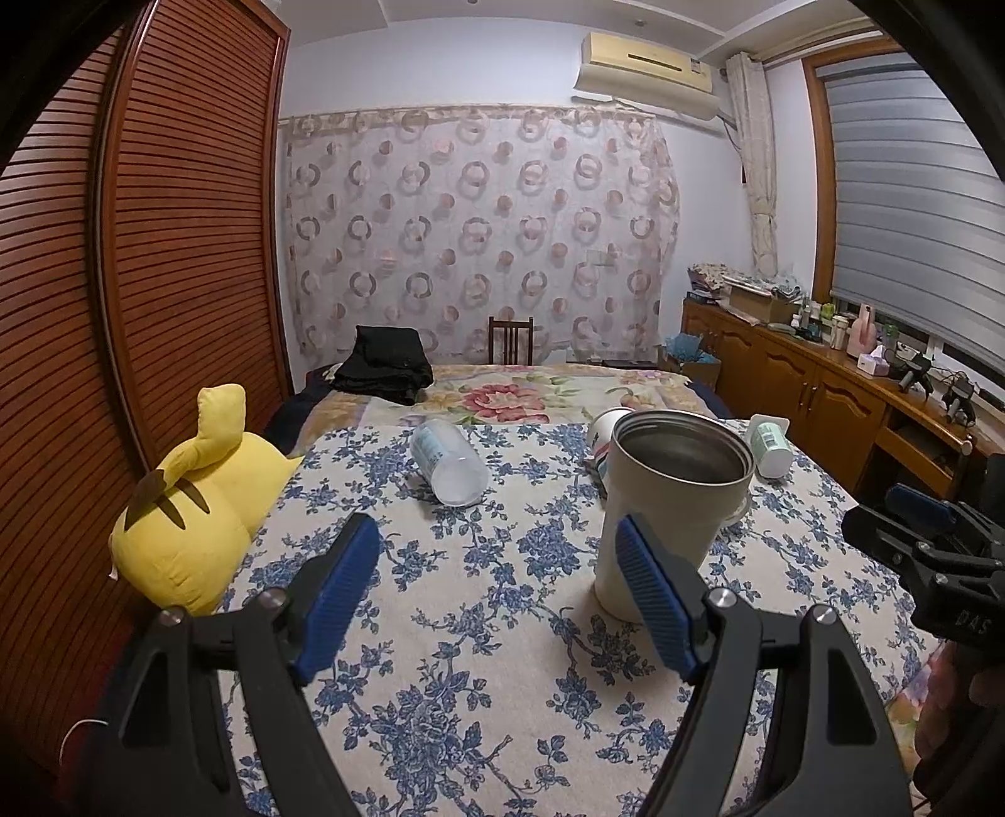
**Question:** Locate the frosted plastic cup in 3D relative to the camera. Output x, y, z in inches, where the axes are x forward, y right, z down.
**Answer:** (13.6, -1.8, 1.6)

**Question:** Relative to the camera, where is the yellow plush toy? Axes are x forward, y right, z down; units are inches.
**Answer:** (17.5, -18.6, 5.6)

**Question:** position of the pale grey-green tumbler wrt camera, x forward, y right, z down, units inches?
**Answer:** (7.1, 3.3, 1.7)

